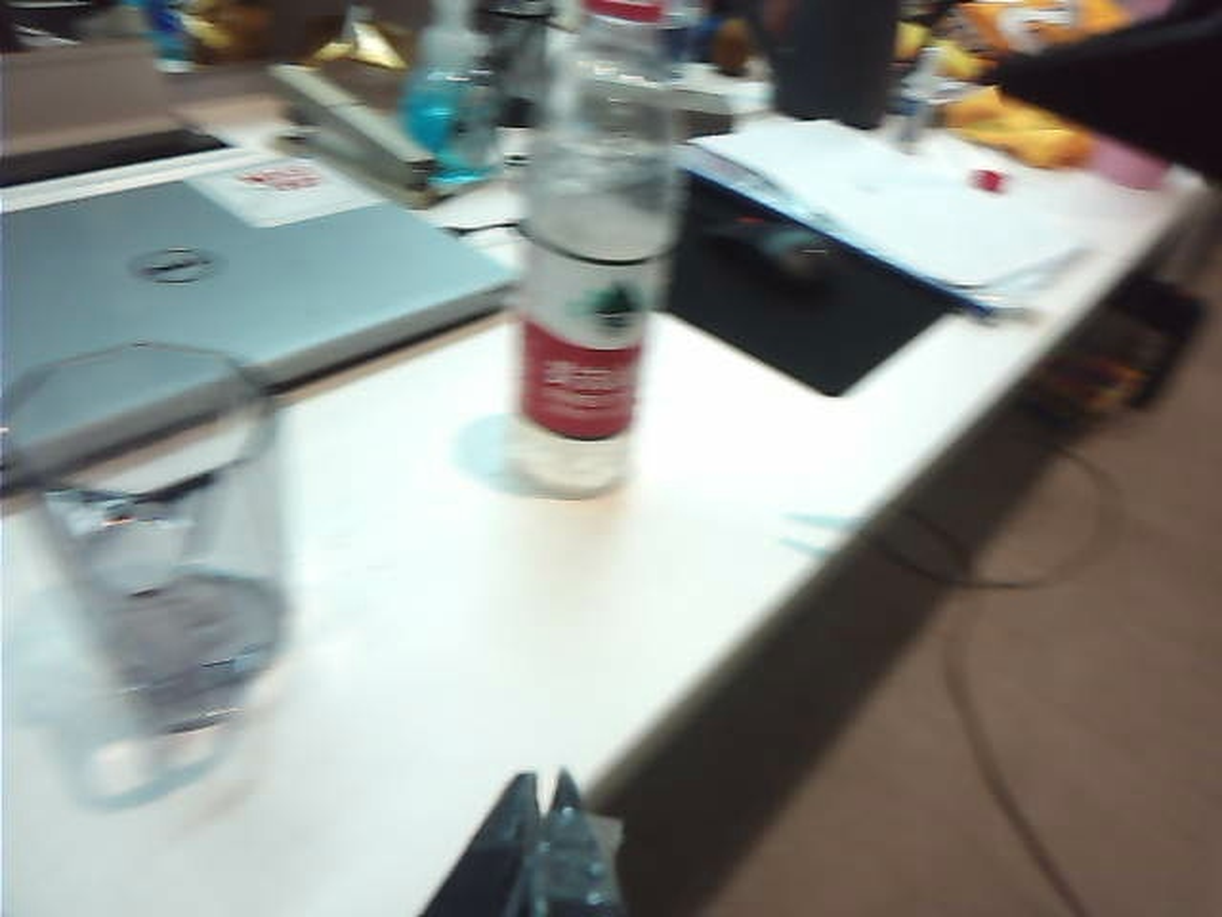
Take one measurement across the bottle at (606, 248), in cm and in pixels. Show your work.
Physical size ≈ 6.1 cm
Edges: (524, 242), (670, 253)
Apparent size = √((670 − 524)² + (253 − 242)²) = 146 px
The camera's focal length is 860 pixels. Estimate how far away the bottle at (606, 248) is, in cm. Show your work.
Depth = focal length × physical size / apparent size = 860 × 6.1 / 146 = 35.9 cm
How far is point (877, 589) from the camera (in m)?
1.603
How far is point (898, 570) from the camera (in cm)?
165.7
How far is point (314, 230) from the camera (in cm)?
55.0
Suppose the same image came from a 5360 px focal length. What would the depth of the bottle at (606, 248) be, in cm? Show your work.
Depth = focal length × physical size / apparent size = 5360 × 6.1 / 146 = 223.9 cm
